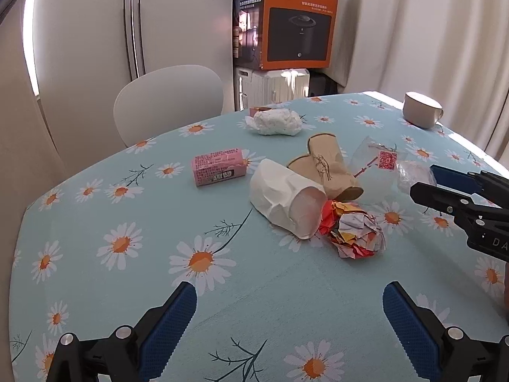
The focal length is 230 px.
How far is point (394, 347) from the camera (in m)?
0.15
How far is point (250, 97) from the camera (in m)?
1.06
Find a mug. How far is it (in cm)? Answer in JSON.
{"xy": [422, 111], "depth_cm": 43.5}
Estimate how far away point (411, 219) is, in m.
0.25
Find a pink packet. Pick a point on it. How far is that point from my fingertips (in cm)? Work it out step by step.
Where the fingertips would meet: at (287, 279), depth: about 13.1 cm
Pink packet: at (225, 164), depth: about 25.6 cm
Forward = object depth - fingertip depth = 25.6 - 13.1 = 12.5 cm
Right of the fingertips: about -7.2 cm
Down from the fingertips: about -9.7 cm
Straight-line distance = sqrt(forward^2 + right^2 + down^2) = sqrt(12.5^2 + (-7.2)^2 + (-9.7)^2) = 17.4 cm
